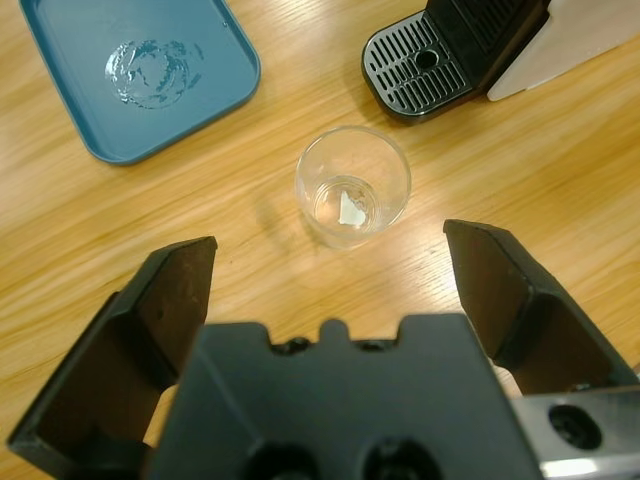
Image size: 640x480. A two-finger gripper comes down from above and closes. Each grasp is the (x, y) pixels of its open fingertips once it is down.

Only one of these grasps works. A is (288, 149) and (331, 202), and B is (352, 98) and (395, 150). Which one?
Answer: A

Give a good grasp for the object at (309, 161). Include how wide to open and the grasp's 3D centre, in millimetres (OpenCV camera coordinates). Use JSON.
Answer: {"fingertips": [[295, 170], [408, 208]], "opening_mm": 90, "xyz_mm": [19, -52, 223]}

